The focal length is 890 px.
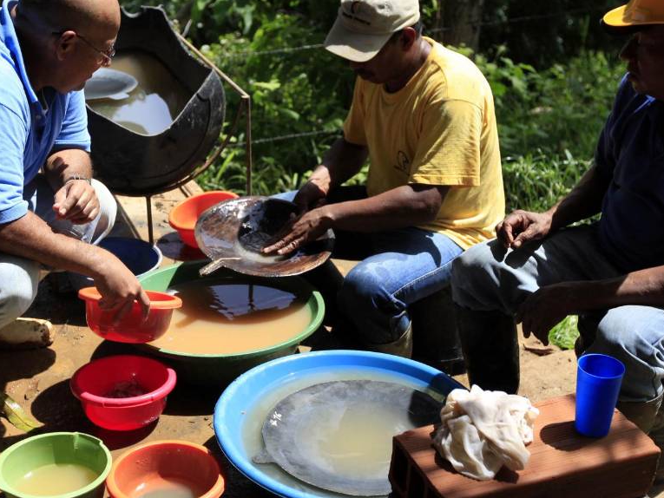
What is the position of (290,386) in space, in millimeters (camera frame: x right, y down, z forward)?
(-151, 498, 3222)

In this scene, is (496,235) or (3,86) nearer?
(3,86)

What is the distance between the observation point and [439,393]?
125 inches

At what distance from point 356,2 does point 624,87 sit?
1.00m

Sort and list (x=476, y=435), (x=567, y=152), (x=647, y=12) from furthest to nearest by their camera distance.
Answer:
(x=567, y=152) → (x=647, y=12) → (x=476, y=435)

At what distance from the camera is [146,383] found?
3295 mm

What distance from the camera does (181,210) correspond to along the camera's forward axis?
444 cm

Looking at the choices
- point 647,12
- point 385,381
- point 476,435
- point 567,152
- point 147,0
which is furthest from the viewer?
point 147,0

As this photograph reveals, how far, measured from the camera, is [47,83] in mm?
3028

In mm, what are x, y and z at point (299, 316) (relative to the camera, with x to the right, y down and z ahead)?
(-138, 280, 3717)

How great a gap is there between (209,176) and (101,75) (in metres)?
1.17

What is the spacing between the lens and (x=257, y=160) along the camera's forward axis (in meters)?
5.96

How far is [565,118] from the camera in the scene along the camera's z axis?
6.47m

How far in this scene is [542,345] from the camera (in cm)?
393

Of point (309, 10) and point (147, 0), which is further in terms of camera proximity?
point (147, 0)

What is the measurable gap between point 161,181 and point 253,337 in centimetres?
103

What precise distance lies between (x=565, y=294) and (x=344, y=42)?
49.8 inches

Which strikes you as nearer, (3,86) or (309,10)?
(3,86)

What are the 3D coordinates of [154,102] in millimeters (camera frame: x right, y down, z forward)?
(-963, -791, 4806)

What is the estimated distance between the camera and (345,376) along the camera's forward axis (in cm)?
329

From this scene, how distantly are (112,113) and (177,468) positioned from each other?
2301mm

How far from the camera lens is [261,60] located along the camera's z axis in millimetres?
6206

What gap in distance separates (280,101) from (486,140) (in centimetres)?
280
